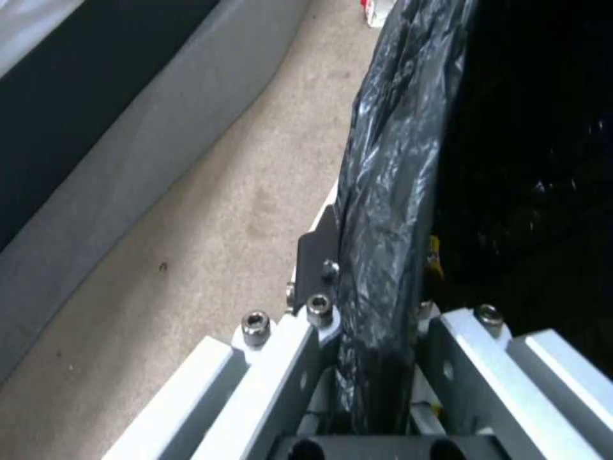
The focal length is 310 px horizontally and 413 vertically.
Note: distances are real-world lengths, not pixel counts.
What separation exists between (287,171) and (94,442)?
436 mm

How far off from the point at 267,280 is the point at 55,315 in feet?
1.303

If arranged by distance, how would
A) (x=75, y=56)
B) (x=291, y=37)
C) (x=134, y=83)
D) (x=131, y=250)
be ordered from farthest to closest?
(x=291, y=37)
(x=131, y=250)
(x=134, y=83)
(x=75, y=56)

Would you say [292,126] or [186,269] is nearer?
[186,269]

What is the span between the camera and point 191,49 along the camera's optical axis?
1.851 ft

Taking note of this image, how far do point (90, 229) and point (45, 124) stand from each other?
18.5 cm

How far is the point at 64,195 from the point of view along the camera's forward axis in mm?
489

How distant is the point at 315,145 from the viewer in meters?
0.613

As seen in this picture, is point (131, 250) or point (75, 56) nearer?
point (75, 56)

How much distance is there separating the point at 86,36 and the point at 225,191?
10.84 inches

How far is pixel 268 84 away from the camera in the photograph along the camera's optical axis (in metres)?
0.747

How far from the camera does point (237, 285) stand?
0.500m

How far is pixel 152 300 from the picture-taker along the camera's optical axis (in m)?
0.522

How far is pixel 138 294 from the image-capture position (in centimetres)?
53.4

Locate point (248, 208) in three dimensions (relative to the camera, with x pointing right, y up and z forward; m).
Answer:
(-0.106, 0.032, 0.573)

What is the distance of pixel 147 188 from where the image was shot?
0.607 meters

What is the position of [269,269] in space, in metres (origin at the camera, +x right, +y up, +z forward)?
(-0.059, -0.045, 0.503)
